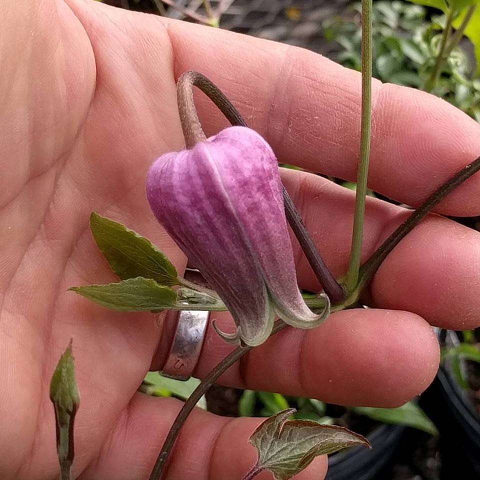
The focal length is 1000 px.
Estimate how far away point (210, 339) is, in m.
0.21
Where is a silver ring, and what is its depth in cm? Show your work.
Location: (186, 344)
Endpoints: (174, 378), (197, 310)
Size in the image = sqrt((197 - 174)^2 + (378 - 310)^2) = 72 px
Actual size: about 1.5 cm
Distance from the camera = focal length * actual size / size in the image = 1000 * 1.5 / 72 = 20.8 cm
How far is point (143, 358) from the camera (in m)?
0.20
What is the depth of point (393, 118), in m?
0.19
